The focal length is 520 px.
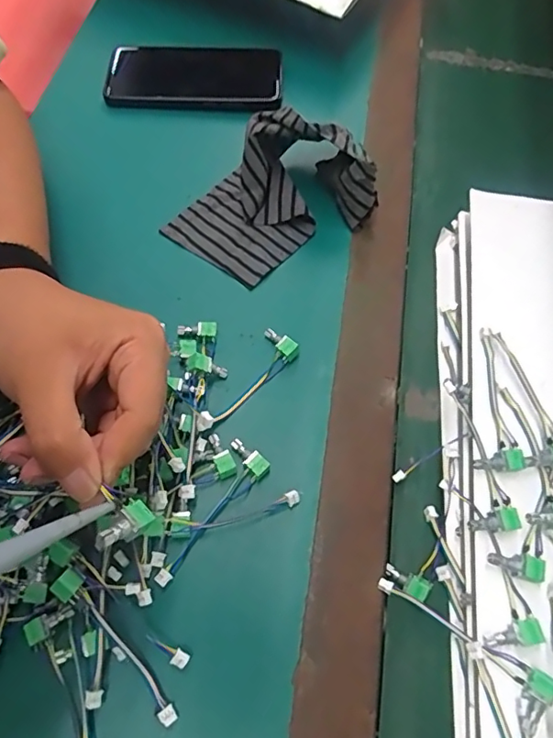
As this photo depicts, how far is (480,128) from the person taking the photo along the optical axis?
54.3 centimetres

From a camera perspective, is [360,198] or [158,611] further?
[360,198]

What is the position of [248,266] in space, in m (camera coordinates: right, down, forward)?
(-0.022, -0.080, 0.408)

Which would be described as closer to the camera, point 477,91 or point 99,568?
point 99,568

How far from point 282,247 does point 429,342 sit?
0.451 ft

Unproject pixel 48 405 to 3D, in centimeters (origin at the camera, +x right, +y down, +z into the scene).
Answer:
(-9.8, 1.6, 21.9)

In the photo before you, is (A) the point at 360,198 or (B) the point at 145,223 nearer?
(A) the point at 360,198

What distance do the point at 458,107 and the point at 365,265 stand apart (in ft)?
0.850

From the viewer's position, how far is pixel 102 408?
268 millimetres

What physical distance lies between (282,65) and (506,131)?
23.5 cm

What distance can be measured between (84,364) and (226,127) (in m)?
0.358

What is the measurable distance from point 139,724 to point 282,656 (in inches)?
3.19

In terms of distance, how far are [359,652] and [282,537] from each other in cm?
7.5

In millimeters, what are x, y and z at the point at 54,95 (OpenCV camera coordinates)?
(-227, -279, 529)

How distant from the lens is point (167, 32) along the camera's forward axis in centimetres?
53.8

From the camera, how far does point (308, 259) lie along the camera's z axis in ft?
1.372

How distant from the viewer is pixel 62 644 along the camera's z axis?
0.271 m

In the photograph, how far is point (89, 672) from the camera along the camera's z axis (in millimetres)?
267

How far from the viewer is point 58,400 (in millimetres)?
222

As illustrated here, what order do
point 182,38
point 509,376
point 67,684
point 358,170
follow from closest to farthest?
point 67,684
point 509,376
point 358,170
point 182,38

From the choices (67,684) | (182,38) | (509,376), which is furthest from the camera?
(182,38)

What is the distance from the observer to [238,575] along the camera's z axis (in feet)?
0.995

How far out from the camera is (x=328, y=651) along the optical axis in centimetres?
28.5
